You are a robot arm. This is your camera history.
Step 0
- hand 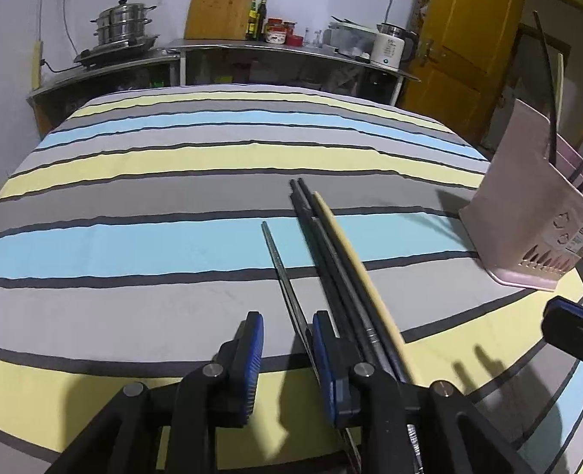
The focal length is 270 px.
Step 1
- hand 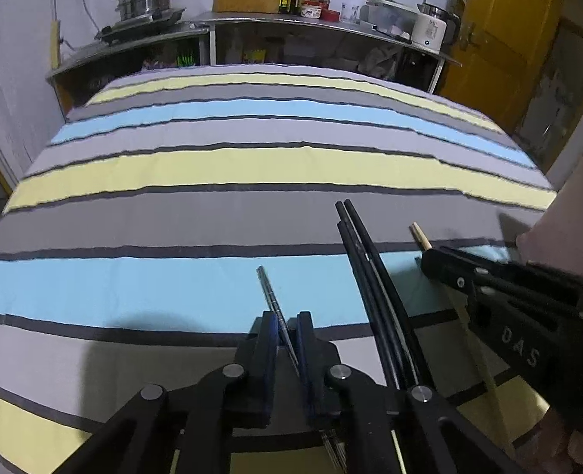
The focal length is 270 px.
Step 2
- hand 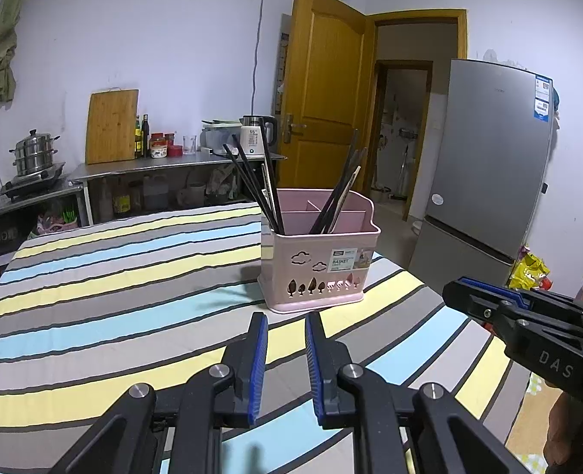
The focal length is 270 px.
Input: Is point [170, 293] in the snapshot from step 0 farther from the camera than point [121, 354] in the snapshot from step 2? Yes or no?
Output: no
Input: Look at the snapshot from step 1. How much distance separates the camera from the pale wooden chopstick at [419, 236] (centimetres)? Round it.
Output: approx. 17 centimetres
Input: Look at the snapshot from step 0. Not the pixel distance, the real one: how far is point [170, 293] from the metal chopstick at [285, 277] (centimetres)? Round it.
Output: approx. 6 centimetres
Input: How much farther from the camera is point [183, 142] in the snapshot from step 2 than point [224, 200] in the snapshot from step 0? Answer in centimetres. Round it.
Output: 132 centimetres
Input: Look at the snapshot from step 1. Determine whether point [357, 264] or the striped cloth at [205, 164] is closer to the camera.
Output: point [357, 264]
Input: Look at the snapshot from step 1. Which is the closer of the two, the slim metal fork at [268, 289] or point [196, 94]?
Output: the slim metal fork at [268, 289]
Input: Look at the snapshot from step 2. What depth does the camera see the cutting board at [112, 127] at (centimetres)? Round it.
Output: approx. 117 centimetres
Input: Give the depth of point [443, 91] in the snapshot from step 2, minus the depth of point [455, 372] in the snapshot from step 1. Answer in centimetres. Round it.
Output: 208 centimetres
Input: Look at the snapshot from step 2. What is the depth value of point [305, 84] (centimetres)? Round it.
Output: approx. 147 centimetres
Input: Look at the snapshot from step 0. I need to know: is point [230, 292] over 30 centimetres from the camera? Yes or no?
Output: no
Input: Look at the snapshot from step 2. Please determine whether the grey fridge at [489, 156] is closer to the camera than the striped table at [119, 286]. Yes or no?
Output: no
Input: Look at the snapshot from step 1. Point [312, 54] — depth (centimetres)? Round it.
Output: approx. 113 centimetres
